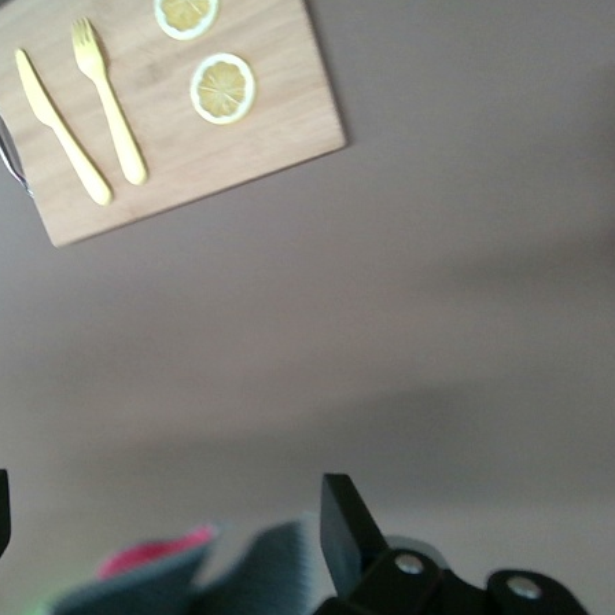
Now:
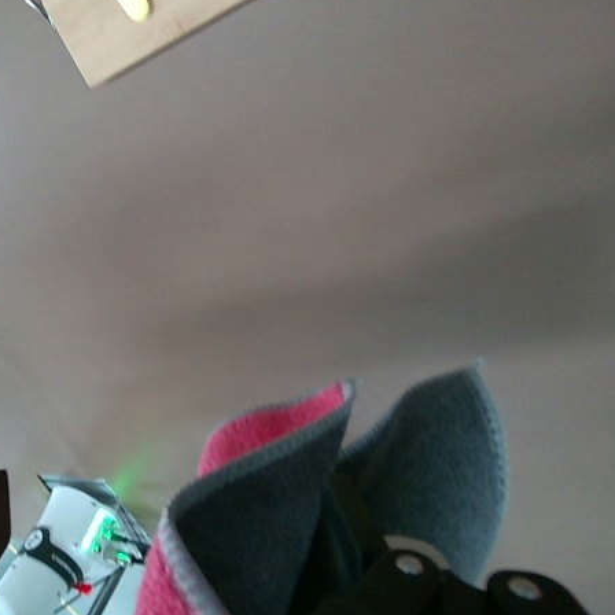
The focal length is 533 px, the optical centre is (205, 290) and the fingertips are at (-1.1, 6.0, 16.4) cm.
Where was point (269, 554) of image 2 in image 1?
out of view
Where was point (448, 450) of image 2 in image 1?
[270, 582]
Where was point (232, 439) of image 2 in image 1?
[116, 563]
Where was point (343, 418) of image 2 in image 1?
[203, 553]
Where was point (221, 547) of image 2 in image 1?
out of view
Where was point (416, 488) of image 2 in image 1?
[245, 609]
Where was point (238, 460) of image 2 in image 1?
[113, 578]
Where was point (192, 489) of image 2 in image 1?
[76, 596]
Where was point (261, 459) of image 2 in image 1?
[133, 579]
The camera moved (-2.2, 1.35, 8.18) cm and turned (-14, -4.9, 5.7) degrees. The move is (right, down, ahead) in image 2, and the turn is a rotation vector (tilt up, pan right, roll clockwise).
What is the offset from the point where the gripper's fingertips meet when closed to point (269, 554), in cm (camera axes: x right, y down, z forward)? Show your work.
Same point in image 1: out of view, so can't triangulate
Depth ≈ 15.6 cm
Right of the camera = (x − centre x) × depth / focal length = (269 − 205) × 15.6 / 533 = 1.9 cm
Down from the camera = (y − centre y) × depth / focal length = (554 − 290) × 15.6 / 533 = 7.7 cm
From the fingertips = (right, down, depth) − fingertips = (1.9, 7.7, 15.6) − (-1.1, 6.0, 16.4) = (3.0, 1.7, -0.8) cm
Between the fingers? maybe
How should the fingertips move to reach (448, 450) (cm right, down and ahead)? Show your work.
Same point in image 1: (270, 582)
Lens distortion: small
Without the rotation = (270, 582) rotated by (14, 4.9, -5.7) degrees = (329, 424)
Parallax in x = 329 − 448 = -119 px
Pixels from centre = 329 − 205 = 124 px
Depth = (focal length × move right − pixels from centre × move ahead) / parallax = (533 × (-2.2) − 124 × 8.18) / (-119) = (-1172.6 − 1014.32) / (-119) = -2186.92 / (-119) = 18.4 cm
Right of the camera = (x − centre x) × depth / focal length = (448 − 205) × 18.4 / 533 = 8.4 cm
Down from the camera = (y − centre y) × depth / focal length = (450 − 290) × 18.4 / 533 = 5.5 cm
From the fingertips = (right, down, depth) − fingertips = (8.4, 5.5, 18.4) − (-1.1, 6.0, 16.4) = (9.5, -0.5, 2.0) cm
Between the fingers? no
